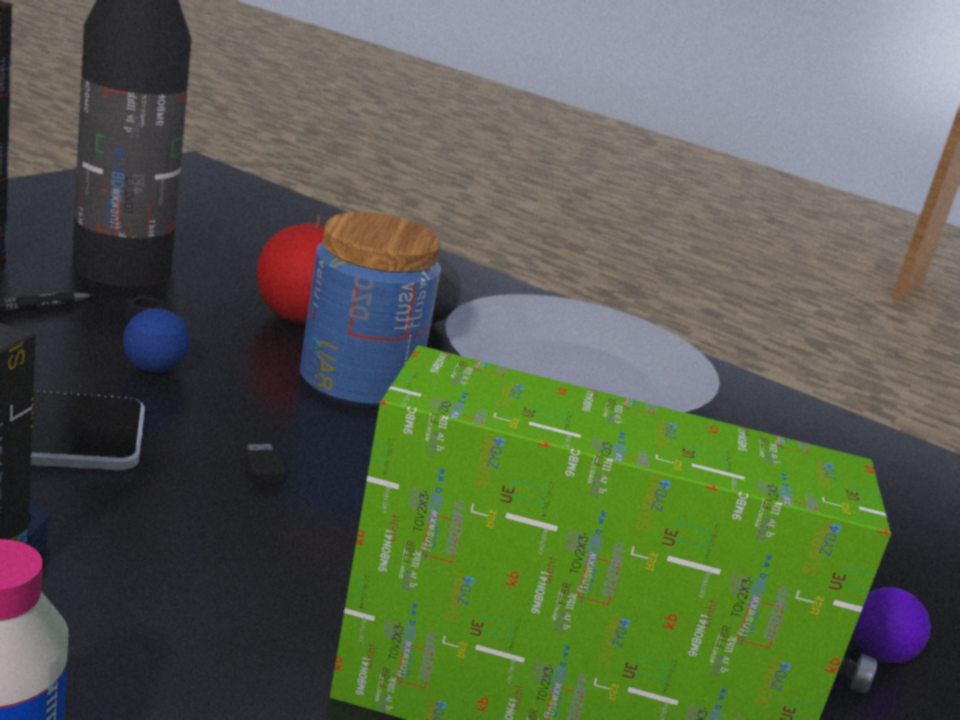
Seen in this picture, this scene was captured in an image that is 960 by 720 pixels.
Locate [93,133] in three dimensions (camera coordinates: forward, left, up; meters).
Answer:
(0.858, 0.282, 0.165)

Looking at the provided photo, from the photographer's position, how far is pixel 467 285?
3.430 feet

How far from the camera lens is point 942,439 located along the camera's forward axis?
263.0 cm

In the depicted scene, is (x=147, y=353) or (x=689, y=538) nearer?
(x=689, y=538)

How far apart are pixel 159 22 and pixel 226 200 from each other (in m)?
0.312

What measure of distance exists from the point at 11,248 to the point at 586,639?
2.086 ft

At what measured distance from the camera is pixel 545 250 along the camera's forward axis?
333.0cm

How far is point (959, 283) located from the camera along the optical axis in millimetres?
3827

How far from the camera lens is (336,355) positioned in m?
0.776

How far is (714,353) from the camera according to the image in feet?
9.343

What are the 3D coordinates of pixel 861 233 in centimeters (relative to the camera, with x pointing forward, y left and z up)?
(418.3, -135.6, 45.0)

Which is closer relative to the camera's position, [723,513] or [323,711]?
[723,513]

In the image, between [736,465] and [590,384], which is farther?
[590,384]

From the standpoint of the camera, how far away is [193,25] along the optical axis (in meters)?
5.358

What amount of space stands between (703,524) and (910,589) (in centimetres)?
31.2

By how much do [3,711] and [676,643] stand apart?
258 millimetres

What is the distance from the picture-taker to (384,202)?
345.7 cm
